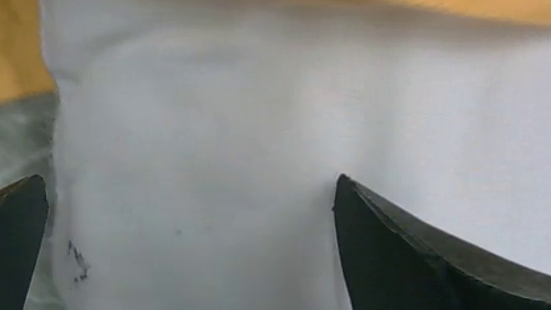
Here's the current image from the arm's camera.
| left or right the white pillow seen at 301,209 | right |
